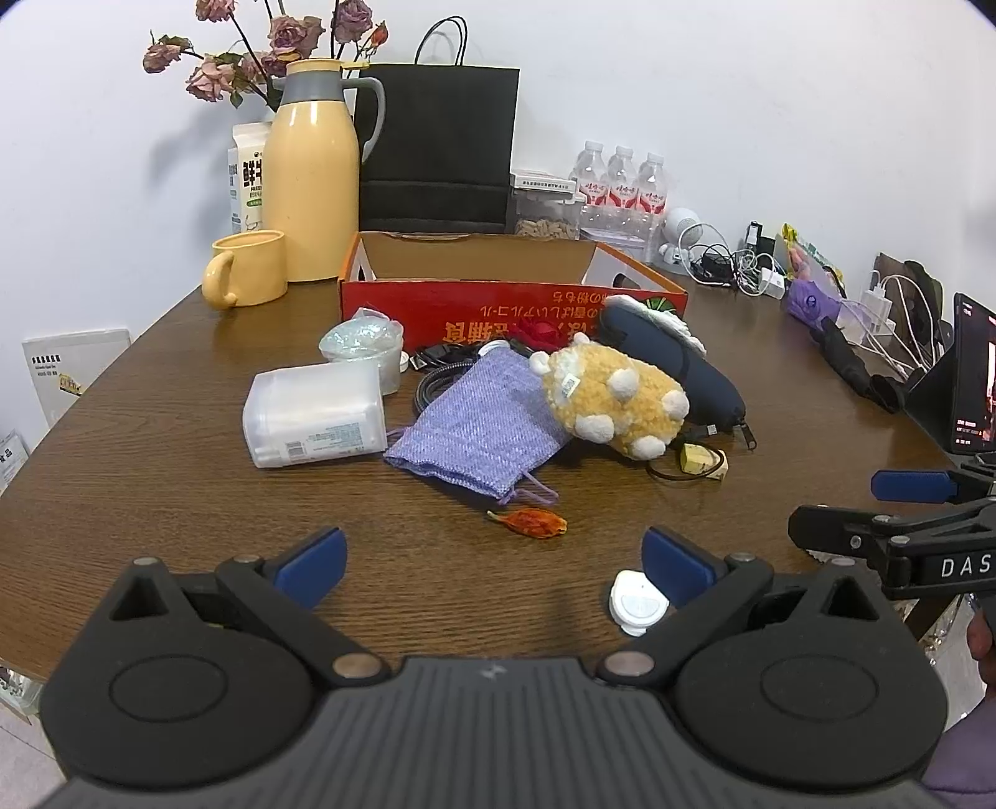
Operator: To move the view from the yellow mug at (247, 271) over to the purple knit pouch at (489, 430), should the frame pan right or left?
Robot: right
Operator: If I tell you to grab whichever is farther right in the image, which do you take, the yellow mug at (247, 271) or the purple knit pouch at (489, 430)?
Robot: the purple knit pouch
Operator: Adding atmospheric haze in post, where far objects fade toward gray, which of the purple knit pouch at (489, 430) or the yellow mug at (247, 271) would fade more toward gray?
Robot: the yellow mug
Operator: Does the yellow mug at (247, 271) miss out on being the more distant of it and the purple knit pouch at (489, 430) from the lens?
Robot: no
